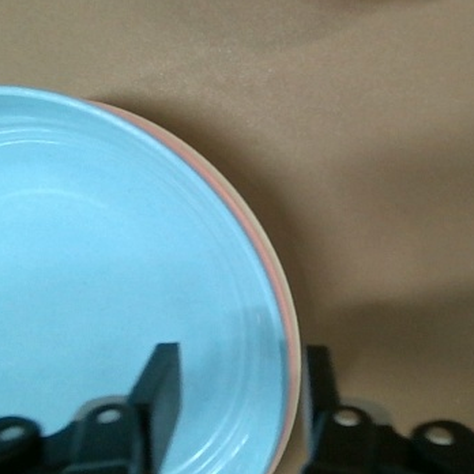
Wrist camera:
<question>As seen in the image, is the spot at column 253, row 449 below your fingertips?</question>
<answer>Yes.</answer>
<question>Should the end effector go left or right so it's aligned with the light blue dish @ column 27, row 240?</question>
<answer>Compared with the jaws, the light blue dish is off to the left.</answer>
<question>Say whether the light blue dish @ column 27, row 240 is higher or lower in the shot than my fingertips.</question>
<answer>The light blue dish @ column 27, row 240 is higher in the shot.</answer>
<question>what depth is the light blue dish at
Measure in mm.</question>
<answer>The scene depth at the light blue dish is 224mm.</answer>
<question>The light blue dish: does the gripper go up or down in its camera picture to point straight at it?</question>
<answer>In the camera picture, the jaws need to travel toward the light blue dish by going up.</answer>
